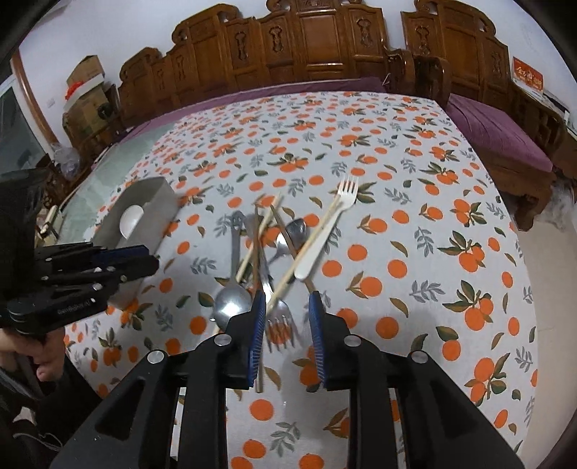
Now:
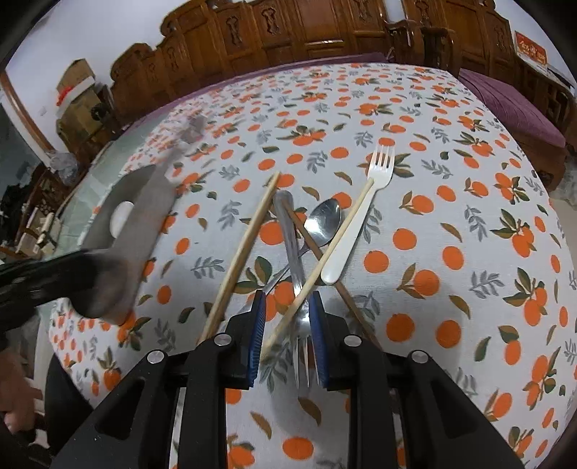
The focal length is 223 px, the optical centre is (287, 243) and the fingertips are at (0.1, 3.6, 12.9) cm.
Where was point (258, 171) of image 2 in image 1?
[249, 191]
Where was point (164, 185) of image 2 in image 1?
[170, 195]
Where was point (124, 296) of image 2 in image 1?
[130, 286]
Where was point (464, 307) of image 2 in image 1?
[403, 308]
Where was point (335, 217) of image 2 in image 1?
[300, 234]
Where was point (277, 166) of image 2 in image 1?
[265, 188]
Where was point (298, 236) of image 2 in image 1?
[273, 246]
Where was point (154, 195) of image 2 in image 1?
[161, 203]
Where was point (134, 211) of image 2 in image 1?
[143, 217]
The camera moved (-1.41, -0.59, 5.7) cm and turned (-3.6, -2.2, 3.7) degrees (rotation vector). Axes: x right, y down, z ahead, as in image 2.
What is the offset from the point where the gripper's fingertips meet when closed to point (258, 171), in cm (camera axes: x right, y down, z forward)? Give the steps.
Match in image 1: (249, 191)
Lens distortion: small
Corrected for the turn = (249, 191) rotated by (3.6, 2.2, -3.7) degrees = (253, 179)
Parallax in y = 179 − 171 = 8 px, too small to triangulate
Depth by eye ≈ 25.2 cm
Right of the camera ≈ -3.4 cm
Down from the camera ≈ -8.5 cm
Offset = (right, down, depth) − fingertips = (-3.4, -8.5, 25.2) − (0.1, 3.6, 12.9) = (-3.5, -12.1, 12.3) cm
Between the fingers? no
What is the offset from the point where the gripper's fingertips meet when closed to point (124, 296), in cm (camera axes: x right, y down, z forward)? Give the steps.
Match in image 1: (130, 286)
Lens distortion: too large to triangulate
Depth by eye ≈ 19.4 cm
Right of the camera ≈ -18.0 cm
Down from the camera ≈ 5.9 cm
Offset = (right, down, depth) − fingertips = (-18.0, 5.9, 19.4) − (0.1, 3.6, 12.9) = (-18.1, 2.3, 6.5) cm
Between the fingers? no
